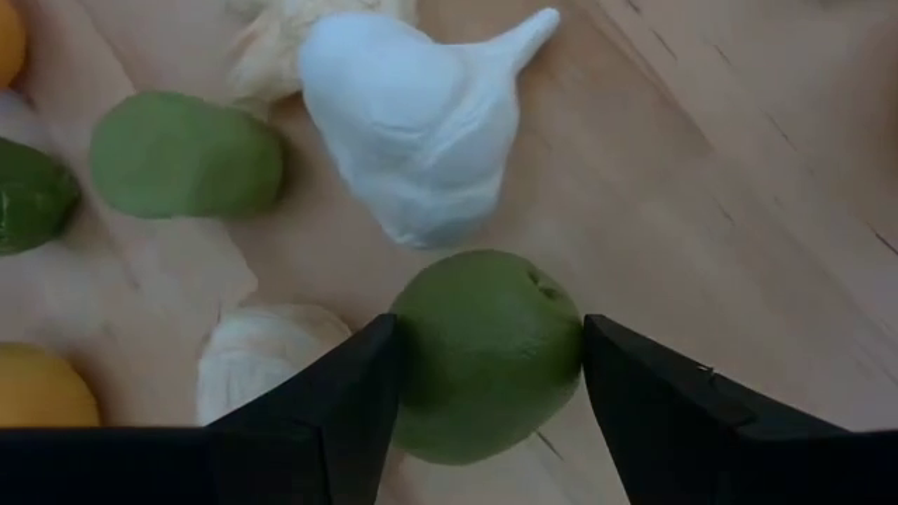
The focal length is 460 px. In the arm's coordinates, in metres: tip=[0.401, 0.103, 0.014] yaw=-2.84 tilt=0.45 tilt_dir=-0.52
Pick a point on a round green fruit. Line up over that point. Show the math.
Round green fruit: at (487, 352)
Where the gripper would land: (497, 332)
Error right in the picture ≈ 0.002 m
Error up in the picture ≈ -0.001 m
Picture right, in the arm's axes = (cos(yaw), sin(yaw)) = (cos(-2.84), sin(-2.84)) = (-0.955, -0.297)
Picture up, in the arm's axes = (-sin(yaw), cos(yaw)) = (0.297, -0.955)
Move = error right * picture right + error up * picture up = 0.002 * (-0.955, -0.297) + (-0.001) * (0.297, -0.955) = (-0.002, 0.000) m
Target = tip + move = (0.401, 0.103) + (-0.002, 0.000) = (0.399, 0.103) m
Length of the move = sqrt((-0.002)^2 + 0.000^2) = 0.002 m
Lined up before the move (within 0.02 m)? 0.002 < 0.02, so yes
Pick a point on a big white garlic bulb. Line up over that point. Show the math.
Big white garlic bulb: at (414, 119)
Where the gripper would land: (497, 332)
Error right in the picture ≈ -0.013 m
Error up in the picture ≈ 0.047 m
Picture right, in the arm's axes = (cos(yaw), sin(yaw)) = (cos(-2.84), sin(-2.84)) = (-0.955, -0.297)
Picture up, in the arm's axes = (-sin(yaw), cos(yaw)) = (0.297, -0.955)
Move = error right * picture right + error up * picture up = -0.013 * (-0.955, -0.297) + 0.047 * (0.297, -0.955) = (0.026, -0.041) m
Target = tip + move = (0.401, 0.103) + (0.026, -0.041) = (0.427, 0.062) m
Length of the move = sqrt(0.026^2 + (-0.041)^2) = 0.049 m
Lined up before the move (within 0.02 m)? 0.049 >= 0.02, so no
